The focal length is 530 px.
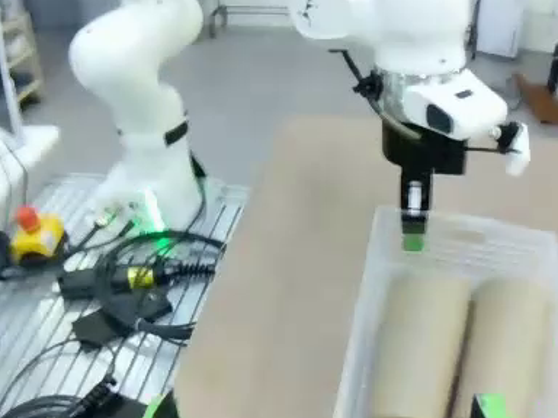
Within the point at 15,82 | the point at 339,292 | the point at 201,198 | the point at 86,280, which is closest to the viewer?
the point at 339,292

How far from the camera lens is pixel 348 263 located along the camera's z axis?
2.079ft

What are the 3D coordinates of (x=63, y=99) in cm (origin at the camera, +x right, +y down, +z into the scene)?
(-142.3, -73.4, 325.0)

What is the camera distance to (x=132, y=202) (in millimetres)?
868

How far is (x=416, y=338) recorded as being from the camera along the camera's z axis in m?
0.434

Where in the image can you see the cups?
(422, 350)

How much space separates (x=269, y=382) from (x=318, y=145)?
0.462m

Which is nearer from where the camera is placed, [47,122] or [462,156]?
[462,156]

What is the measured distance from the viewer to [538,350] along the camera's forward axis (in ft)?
1.392

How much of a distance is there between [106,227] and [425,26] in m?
0.637

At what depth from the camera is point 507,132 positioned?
18.58 inches

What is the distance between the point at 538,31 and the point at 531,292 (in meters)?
3.860

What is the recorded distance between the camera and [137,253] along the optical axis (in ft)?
2.754

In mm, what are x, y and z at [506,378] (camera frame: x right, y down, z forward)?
(192, 142, 403)

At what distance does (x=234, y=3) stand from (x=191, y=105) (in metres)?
1.447

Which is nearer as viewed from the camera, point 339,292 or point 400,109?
point 400,109

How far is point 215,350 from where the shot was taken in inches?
21.05

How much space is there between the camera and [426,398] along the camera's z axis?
39.7 cm

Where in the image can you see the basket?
(359, 383)
